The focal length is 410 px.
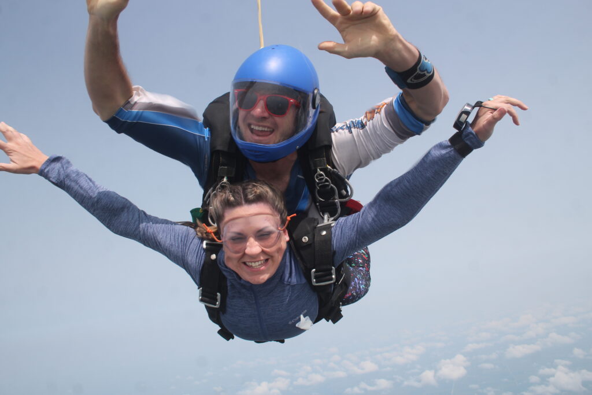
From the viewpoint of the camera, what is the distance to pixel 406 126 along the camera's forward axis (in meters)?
2.70

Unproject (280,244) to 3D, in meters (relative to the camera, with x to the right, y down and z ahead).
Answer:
(-0.09, 0.27, 2.32)

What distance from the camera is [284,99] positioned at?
8.32 ft

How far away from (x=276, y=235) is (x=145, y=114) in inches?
44.9

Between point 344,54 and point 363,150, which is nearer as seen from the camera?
point 344,54

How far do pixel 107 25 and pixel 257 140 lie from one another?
100 centimetres

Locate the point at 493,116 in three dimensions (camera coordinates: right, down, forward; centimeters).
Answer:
(92, -38, 191)

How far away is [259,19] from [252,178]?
4.38ft

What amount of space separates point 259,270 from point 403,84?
4.41 ft

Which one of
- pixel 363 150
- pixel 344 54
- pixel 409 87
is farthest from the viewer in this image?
pixel 363 150

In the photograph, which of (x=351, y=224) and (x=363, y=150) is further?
(x=363, y=150)

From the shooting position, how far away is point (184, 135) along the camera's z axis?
8.84 ft

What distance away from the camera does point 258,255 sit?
224 cm

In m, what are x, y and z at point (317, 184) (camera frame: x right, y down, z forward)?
(0.13, -0.09, 2.62)

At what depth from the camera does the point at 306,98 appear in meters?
2.65

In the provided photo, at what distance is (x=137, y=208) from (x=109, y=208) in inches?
6.0

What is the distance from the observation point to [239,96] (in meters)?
2.59

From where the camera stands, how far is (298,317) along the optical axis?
2512 millimetres

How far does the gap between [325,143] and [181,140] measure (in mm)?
945

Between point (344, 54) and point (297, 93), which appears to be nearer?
point (344, 54)

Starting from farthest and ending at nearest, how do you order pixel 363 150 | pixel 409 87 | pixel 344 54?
pixel 363 150
pixel 409 87
pixel 344 54

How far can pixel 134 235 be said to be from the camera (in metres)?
2.41

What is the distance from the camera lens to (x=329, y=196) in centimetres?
263
